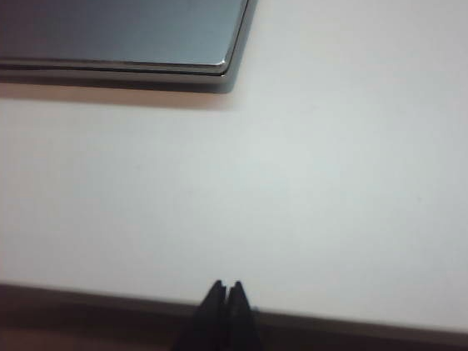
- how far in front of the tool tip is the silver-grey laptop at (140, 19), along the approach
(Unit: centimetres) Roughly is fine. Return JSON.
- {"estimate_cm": 15}
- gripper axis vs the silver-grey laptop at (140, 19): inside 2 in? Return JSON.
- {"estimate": false}
